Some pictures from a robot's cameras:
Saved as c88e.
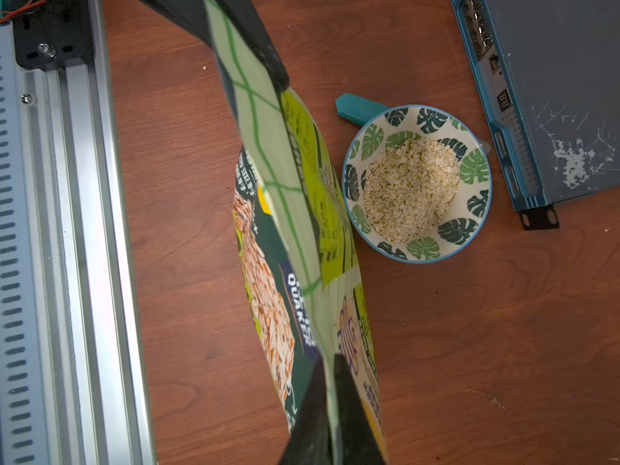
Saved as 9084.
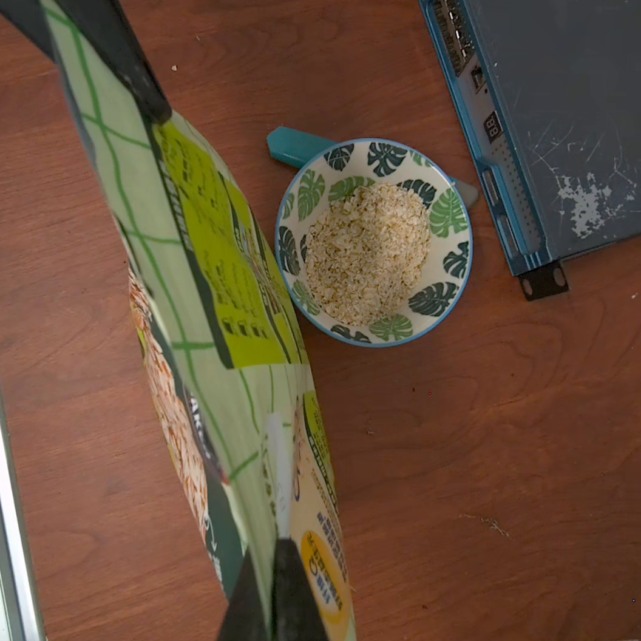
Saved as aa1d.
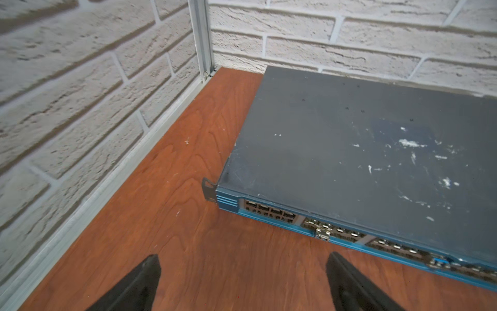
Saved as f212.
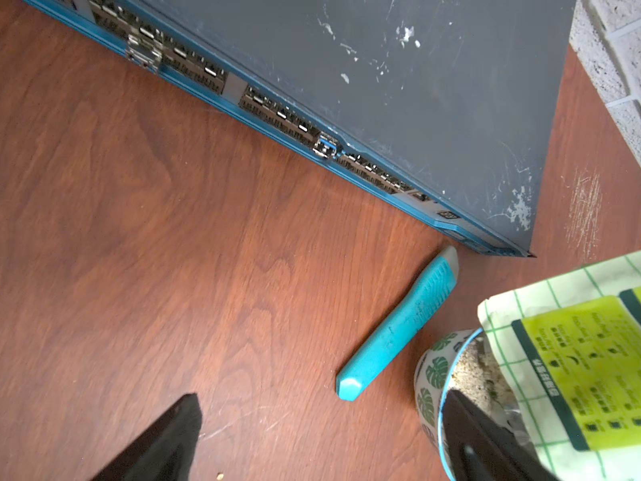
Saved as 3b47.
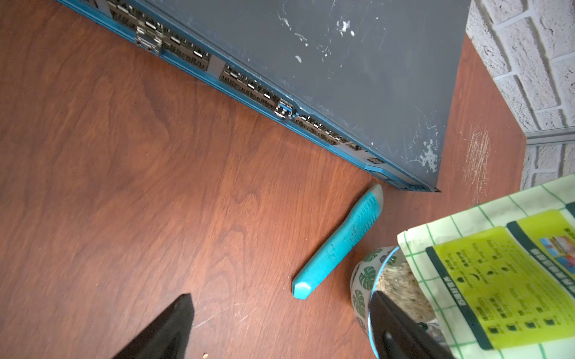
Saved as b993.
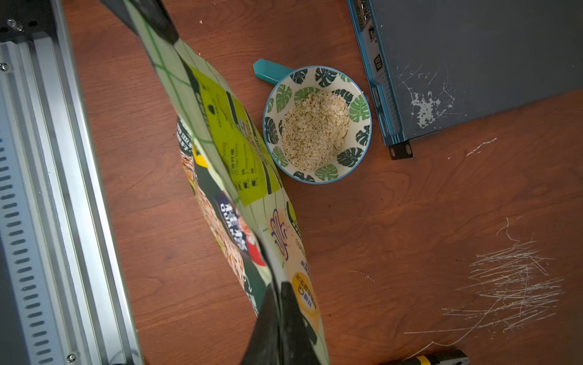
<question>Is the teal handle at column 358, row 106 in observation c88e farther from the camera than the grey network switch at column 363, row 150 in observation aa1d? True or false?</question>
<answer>true</answer>
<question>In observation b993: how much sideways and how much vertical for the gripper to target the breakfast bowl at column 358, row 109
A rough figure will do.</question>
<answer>right by 90 millimeters, up by 49 millimeters</answer>
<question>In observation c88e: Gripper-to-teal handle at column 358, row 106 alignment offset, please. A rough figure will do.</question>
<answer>right by 22 millimeters, up by 57 millimeters</answer>
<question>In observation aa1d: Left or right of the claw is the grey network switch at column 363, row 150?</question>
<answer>right</answer>
